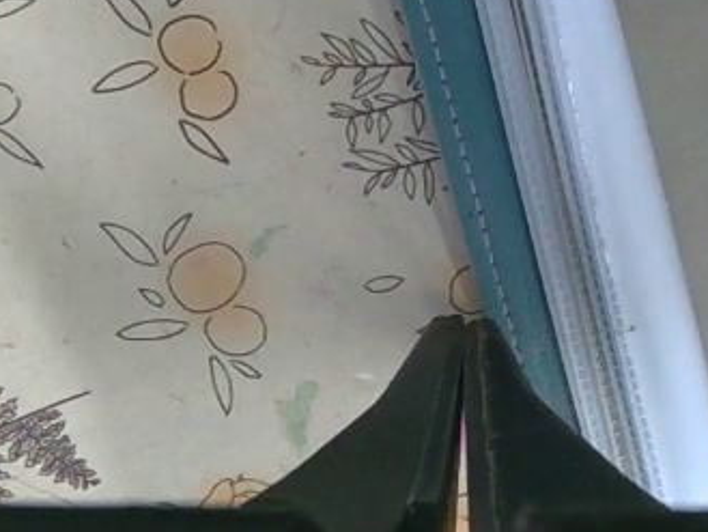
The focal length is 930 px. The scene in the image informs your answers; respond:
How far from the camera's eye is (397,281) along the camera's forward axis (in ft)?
0.495

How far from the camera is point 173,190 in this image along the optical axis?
0.494 feet

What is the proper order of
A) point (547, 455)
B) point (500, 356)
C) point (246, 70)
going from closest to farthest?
point (547, 455) < point (500, 356) < point (246, 70)

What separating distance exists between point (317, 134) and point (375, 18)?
0.066 feet

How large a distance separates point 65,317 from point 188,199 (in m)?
0.028

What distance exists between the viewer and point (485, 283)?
0.147 meters

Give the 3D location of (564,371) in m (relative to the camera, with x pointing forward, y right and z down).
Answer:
(0.144, 0.034, 0.017)

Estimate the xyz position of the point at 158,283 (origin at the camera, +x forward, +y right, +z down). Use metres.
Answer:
(0.154, -0.031, 0.003)

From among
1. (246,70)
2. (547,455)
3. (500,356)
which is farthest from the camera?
(246,70)

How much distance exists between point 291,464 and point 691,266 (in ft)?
0.243

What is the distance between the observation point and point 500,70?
0.132 meters

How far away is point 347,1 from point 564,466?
84 mm

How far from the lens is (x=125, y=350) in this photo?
0.517 feet

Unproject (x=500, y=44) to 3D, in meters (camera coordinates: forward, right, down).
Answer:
(0.131, 0.021, -0.032)

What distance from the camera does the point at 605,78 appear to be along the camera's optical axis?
0.125m

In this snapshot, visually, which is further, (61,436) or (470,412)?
(61,436)

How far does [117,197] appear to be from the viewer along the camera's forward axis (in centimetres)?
15.2

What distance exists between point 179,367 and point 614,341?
71 millimetres

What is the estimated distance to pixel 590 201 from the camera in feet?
0.426

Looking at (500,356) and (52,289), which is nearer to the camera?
(500,356)

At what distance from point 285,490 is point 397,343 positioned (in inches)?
2.81

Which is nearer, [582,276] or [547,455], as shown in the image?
[547,455]

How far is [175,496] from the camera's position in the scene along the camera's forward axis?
0.163 metres
